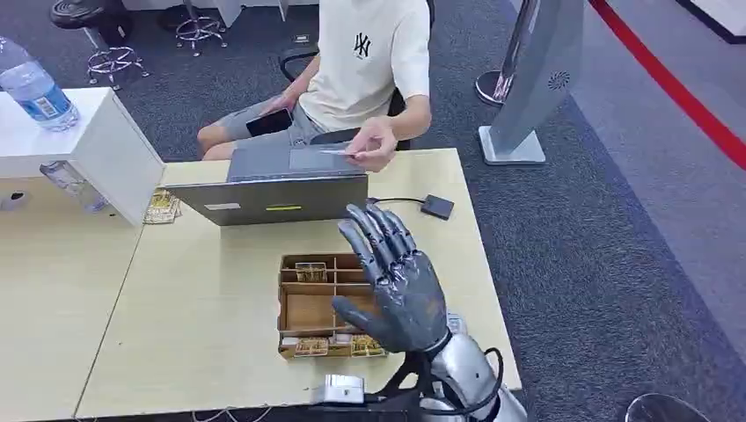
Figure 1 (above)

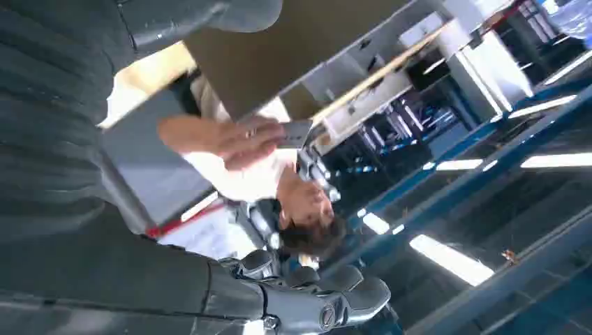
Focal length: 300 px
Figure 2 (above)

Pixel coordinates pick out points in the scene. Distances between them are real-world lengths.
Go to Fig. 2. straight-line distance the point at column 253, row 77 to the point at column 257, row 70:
10mm.
